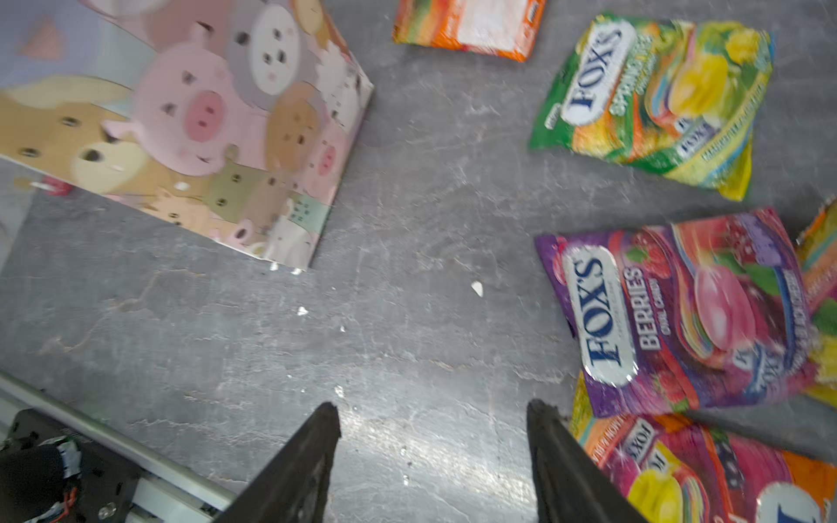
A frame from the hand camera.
Query: The green packet, left of the hand or right of it?
Options: right | left
Result: right
Query: Homework: in the wrist camera image, how far above or below the gripper axis is the green packet?
Options: down: 8.4 centimetres | up: 8.4 centimetres
Result: up: 8.4 centimetres
Query: Estimate the distance from the camera to the green packet.
Options: 22.9 centimetres | 10.6 centimetres | 15.6 centimetres
Result: 22.9 centimetres
